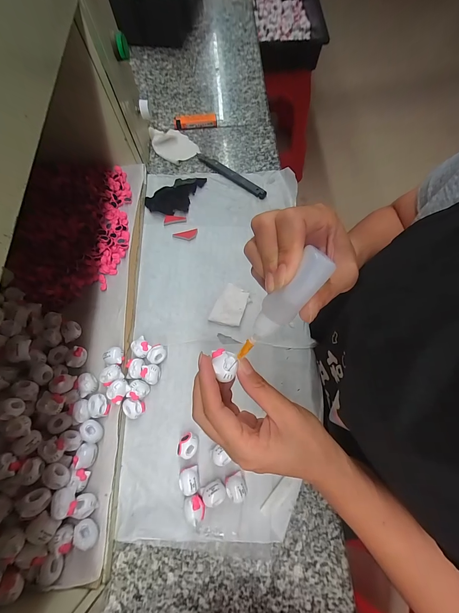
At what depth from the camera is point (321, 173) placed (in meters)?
1.654

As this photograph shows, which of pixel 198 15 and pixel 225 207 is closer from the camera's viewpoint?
pixel 225 207

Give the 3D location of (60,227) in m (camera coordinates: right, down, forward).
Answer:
(-0.249, -0.117, 0.391)

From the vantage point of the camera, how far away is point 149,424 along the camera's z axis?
32.3 centimetres

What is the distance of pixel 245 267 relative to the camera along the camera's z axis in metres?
0.396

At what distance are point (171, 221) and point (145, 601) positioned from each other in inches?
18.12

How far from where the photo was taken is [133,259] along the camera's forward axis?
0.383 m

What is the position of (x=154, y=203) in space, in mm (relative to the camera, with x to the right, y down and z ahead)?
(-120, -167, 428)

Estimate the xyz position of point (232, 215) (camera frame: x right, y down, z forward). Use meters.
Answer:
(0.005, -0.147, 0.430)

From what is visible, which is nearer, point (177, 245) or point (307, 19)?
point (177, 245)

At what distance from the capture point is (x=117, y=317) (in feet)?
1.171

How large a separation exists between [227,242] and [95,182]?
224mm

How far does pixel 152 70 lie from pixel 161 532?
2.638 ft

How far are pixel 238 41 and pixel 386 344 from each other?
0.750 metres

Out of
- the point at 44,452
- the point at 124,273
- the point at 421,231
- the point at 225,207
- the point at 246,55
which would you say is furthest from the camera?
the point at 246,55

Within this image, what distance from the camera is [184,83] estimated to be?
0.551 meters

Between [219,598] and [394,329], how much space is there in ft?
1.038

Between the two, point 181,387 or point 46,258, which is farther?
point 46,258

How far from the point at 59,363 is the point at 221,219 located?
0.997 ft

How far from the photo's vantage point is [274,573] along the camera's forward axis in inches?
10.79

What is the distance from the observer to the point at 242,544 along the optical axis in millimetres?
281

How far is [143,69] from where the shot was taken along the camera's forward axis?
568 millimetres

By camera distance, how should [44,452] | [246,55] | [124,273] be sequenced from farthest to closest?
1. [246,55]
2. [124,273]
3. [44,452]
